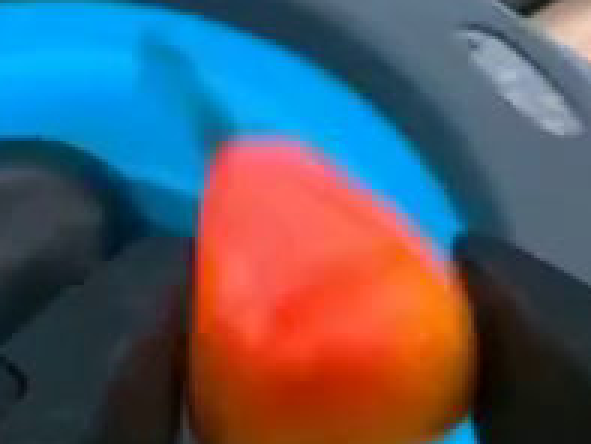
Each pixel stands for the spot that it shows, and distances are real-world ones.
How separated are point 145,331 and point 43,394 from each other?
15 mm

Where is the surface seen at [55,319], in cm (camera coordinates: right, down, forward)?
(-2.0, 0.8, 8.1)

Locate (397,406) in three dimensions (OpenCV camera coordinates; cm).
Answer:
(0.9, 1.6, 9.1)

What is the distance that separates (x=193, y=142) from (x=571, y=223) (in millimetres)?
89

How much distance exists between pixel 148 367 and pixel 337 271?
0.02 metres

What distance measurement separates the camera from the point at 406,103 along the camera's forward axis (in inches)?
7.54

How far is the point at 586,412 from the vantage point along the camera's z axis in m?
0.08

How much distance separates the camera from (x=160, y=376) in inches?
3.47

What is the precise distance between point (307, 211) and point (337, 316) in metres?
0.01

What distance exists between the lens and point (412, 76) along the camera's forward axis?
18.9 centimetres

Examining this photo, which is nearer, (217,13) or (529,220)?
(529,220)

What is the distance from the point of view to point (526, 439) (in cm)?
9.0

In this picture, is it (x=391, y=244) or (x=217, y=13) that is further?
(x=217, y=13)

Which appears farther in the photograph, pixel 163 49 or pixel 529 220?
pixel 163 49

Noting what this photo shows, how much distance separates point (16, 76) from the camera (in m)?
0.22

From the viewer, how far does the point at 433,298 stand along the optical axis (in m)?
0.10

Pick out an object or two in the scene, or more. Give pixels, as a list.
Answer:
- dark ball (22, 232)

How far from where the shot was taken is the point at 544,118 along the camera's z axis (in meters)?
0.18
